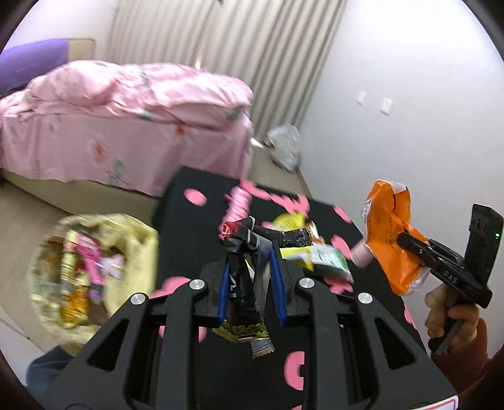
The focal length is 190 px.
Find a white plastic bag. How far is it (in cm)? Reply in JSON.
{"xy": [284, 138], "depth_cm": 184.1}
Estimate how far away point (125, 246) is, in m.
0.250
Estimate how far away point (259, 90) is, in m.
1.966
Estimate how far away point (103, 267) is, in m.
0.205
